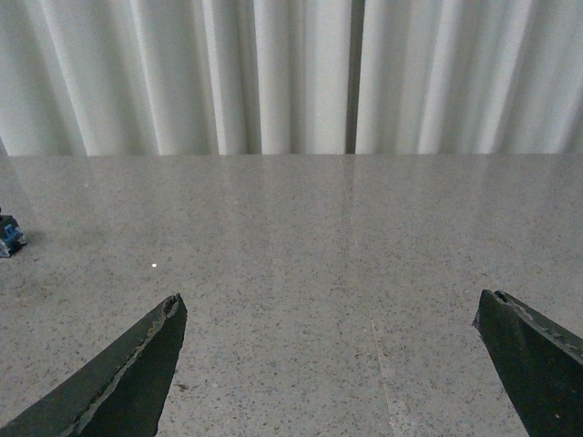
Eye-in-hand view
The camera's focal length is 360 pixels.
The surface at <64, 19>: less than 9 inches from camera?
Answer: No.
The surface at <465, 339>: less than 5.4 inches from camera?
Answer: No.
The surface at <127, 279>: less than 25 inches from camera?
Answer: Yes.
